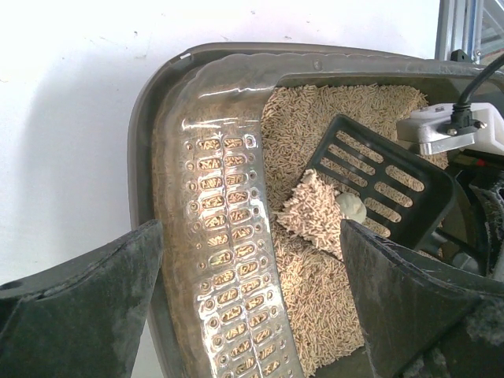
Where does the litter box at pixel (210, 331) sit, left or right, with respect to the gripper?

Hmm, left.

